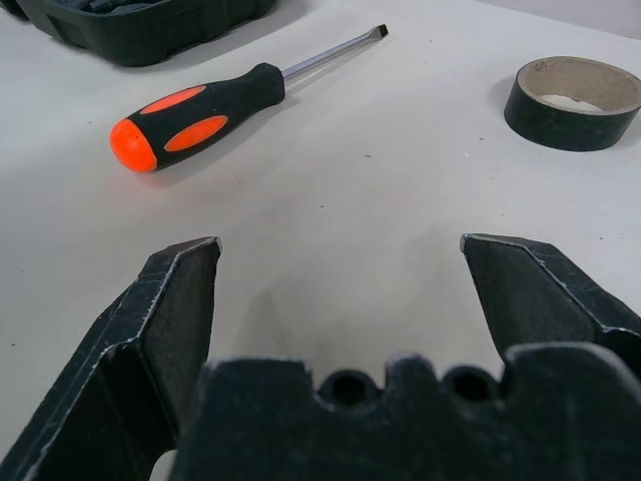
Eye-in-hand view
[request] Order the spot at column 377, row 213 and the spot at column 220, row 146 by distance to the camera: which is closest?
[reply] spot at column 377, row 213
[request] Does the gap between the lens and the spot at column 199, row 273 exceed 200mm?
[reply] no
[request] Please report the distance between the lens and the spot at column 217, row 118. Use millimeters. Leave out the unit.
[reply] 179
